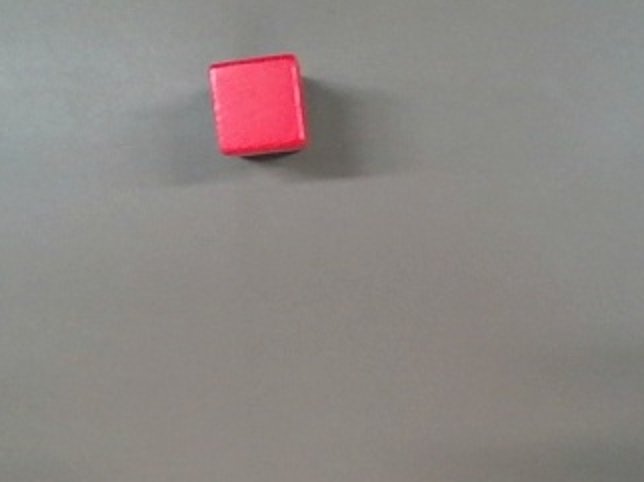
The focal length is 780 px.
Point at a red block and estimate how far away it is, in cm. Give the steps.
Location: (259, 105)
Edge pixels: (253, 56), (264, 156)
Apparent span = sqrt((264 - 253)^2 + (156 - 56)^2) = 101 px
Actual span ≈ 5.7 cm
Depth = focal length * actual span / apparent span = 780 * 5.7 / 101 = 44.0 cm
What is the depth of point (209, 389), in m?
0.570
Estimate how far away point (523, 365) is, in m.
0.550
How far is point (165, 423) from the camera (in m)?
0.579
